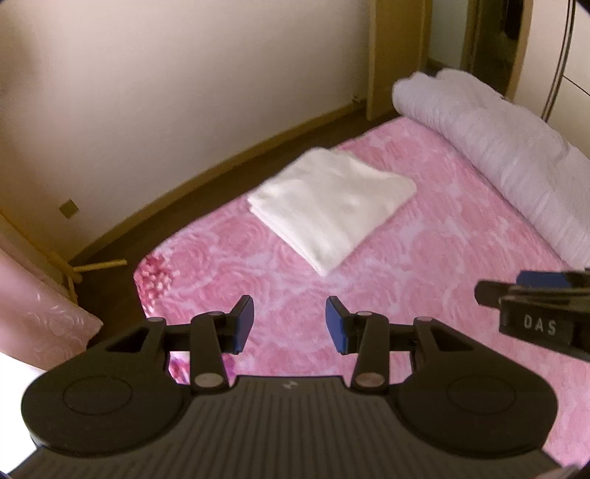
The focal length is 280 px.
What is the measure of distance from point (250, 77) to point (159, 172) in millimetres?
607

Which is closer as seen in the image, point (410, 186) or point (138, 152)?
point (410, 186)

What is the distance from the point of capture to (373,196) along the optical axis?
54.4 centimetres

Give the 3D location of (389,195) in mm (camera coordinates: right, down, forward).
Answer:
(210, -103, 554)

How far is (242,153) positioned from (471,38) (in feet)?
7.93

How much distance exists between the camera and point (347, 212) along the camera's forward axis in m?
0.52

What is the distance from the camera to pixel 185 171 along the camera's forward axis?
127.4 centimetres

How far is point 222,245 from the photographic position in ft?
1.79

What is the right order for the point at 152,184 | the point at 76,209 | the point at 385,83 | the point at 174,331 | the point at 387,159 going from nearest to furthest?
1. the point at 174,331
2. the point at 387,159
3. the point at 76,209
4. the point at 152,184
5. the point at 385,83

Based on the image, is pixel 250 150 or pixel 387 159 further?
pixel 250 150

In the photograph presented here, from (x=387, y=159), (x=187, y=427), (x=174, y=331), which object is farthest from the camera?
(x=387, y=159)

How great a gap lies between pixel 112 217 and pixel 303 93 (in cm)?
116.3

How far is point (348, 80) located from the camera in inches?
55.97

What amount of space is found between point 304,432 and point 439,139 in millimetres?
866

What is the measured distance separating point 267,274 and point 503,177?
62.2 cm

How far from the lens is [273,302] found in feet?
1.58

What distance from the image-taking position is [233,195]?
1.33 meters

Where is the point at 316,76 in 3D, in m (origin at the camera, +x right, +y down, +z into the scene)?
(0.144, -0.884, 1.288)

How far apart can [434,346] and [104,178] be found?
1.29 m

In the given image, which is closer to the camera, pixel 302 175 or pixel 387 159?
pixel 302 175

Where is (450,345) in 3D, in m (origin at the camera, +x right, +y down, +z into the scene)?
(0.053, 0.033, 0.076)

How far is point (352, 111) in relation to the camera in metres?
1.62

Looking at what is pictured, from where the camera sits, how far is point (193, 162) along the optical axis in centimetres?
126.6
